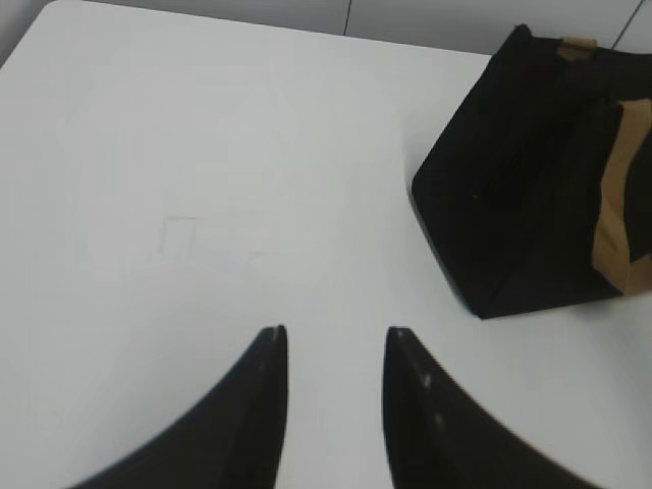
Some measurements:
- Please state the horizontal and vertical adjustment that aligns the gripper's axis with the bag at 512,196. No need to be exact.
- right 14 centimeters / down 4 centimeters
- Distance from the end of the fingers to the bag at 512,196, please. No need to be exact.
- about 31 centimeters
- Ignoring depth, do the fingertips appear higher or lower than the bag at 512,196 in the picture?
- lower
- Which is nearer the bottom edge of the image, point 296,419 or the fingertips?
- point 296,419
